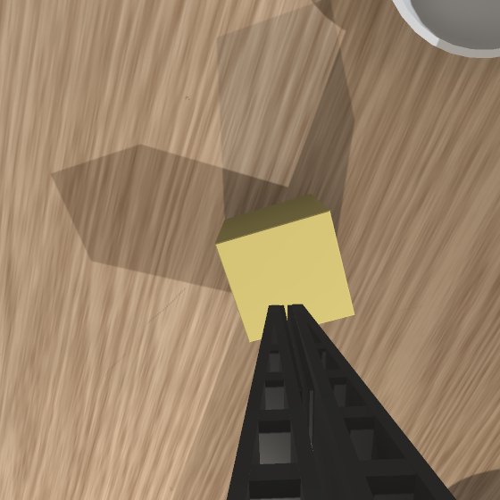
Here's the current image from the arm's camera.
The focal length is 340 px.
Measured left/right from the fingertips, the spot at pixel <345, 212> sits 38 millimetres right.
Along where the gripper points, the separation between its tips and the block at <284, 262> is 31 millimetres.
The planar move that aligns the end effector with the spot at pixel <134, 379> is 80 millimetres left and 82 millimetres down.
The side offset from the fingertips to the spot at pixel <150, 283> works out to 65 millimetres left.
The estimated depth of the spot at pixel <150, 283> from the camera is 187 millimetres.
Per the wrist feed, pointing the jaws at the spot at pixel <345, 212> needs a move up.
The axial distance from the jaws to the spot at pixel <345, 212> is 76 millimetres.
